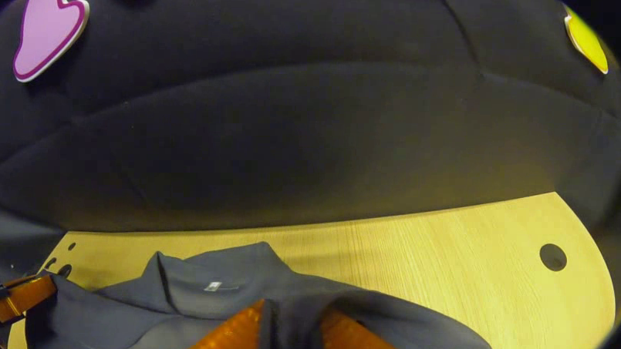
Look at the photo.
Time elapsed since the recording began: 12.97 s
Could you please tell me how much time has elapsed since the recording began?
12.97 s
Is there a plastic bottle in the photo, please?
No, there isn't.
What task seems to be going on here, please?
Handling or folding a garment
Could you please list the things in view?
A dark grey cloth item, a light wooden board with holes, orange gripper parts, a black padded backdrop, and pink and yellow decorations.
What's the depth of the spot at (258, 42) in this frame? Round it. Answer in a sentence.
The depth of the spot at (258, 42) is 14 cm.
